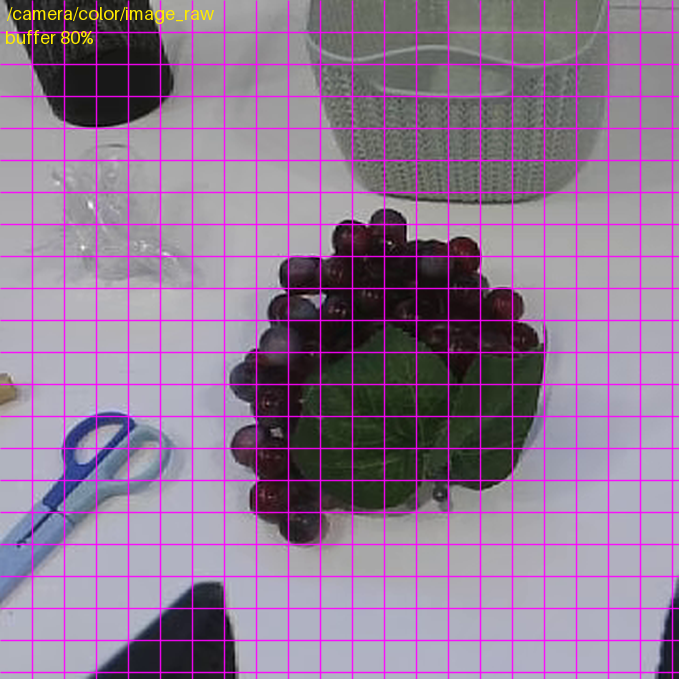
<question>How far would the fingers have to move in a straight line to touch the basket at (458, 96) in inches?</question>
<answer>Around 14.6 inches to the basket at (458, 96).</answer>
